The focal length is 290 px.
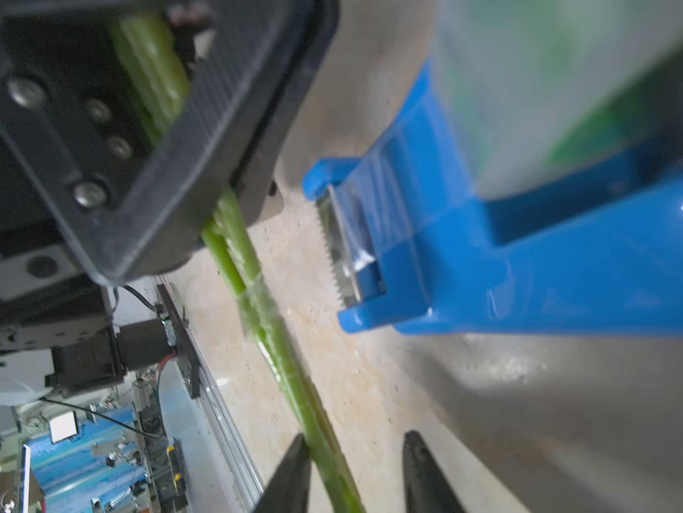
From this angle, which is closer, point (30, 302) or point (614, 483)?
point (614, 483)

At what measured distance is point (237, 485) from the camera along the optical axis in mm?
317

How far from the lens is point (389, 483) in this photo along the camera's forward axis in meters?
0.122

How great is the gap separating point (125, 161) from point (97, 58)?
22mm

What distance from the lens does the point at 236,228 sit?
0.078 metres

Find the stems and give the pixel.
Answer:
(260, 302)

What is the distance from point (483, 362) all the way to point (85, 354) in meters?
0.469

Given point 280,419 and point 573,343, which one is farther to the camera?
point 280,419

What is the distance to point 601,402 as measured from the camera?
0.060m

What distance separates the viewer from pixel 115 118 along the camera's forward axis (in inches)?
3.00

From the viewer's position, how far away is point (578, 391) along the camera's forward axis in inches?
2.51

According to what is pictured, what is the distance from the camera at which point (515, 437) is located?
7.6cm

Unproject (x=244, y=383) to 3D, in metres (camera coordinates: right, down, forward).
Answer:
(-0.083, 0.104, 0.254)

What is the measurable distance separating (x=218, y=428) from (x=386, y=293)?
1.221 ft

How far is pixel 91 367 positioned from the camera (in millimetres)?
373

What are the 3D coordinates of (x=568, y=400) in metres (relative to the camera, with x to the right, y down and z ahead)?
(0.055, 0.033, 0.065)

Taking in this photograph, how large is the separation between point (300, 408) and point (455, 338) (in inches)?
2.00

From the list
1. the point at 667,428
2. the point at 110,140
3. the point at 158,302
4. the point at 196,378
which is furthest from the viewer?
the point at 158,302
